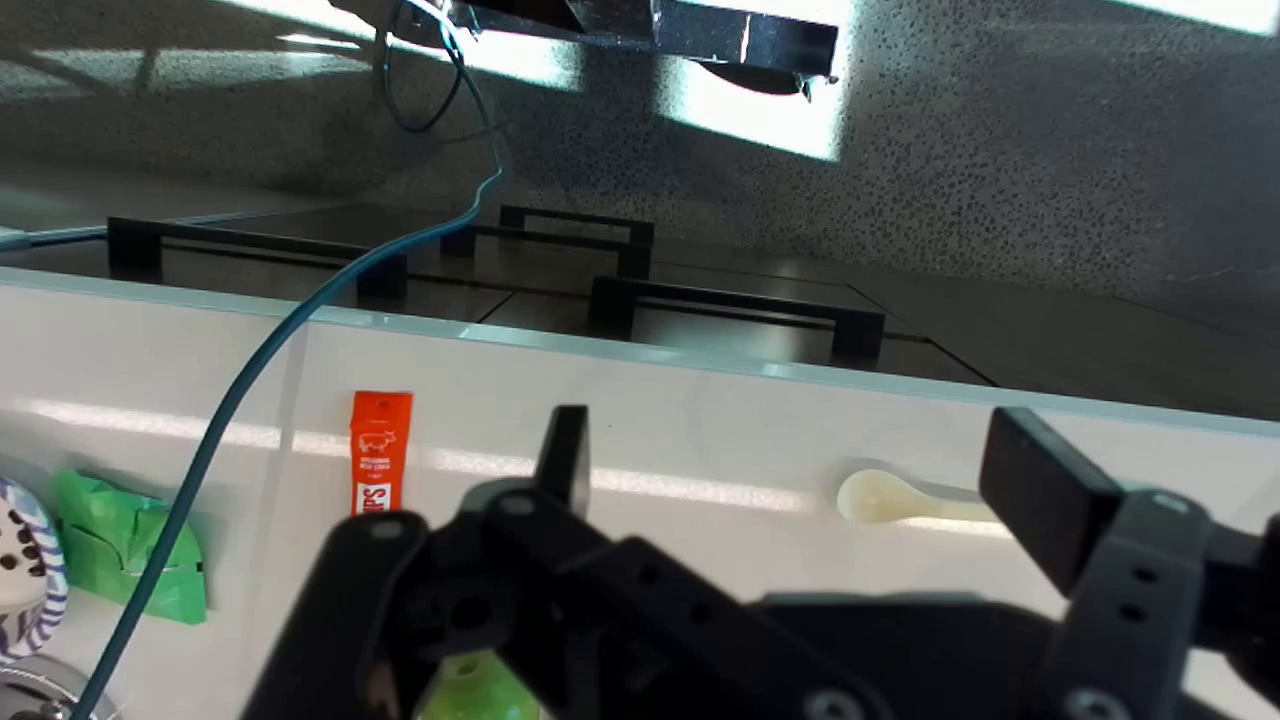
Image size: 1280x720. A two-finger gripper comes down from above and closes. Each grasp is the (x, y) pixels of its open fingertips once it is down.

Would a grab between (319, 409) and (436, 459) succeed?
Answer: Yes

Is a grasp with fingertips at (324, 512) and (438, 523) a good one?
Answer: No

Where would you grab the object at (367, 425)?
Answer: [[340, 449], [417, 451]]

